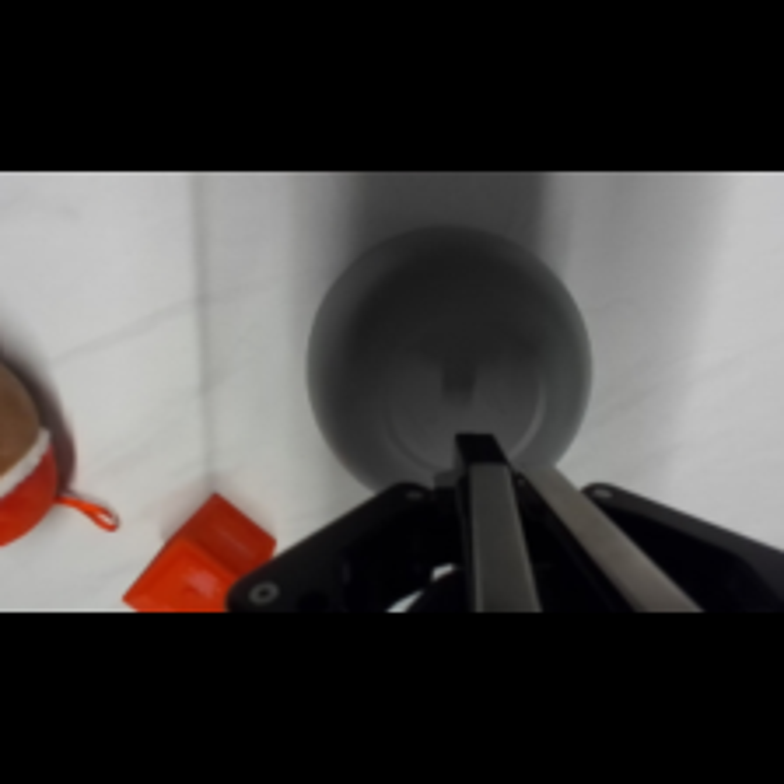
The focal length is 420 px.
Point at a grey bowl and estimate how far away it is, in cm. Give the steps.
Location: (435, 337)
Endpoints: (311, 377), (587, 330)
Size in pixels = sqrt((587 - 311)**2 + (377 - 330)**2) = 280 px
True size ~ 15.3 cm
Distance = focal length * true size / size in pixels = 420 * 15.3 / 280 = 22.9 cm
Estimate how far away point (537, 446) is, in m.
0.23
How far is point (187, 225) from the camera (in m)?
0.25
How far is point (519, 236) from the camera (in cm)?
25.7
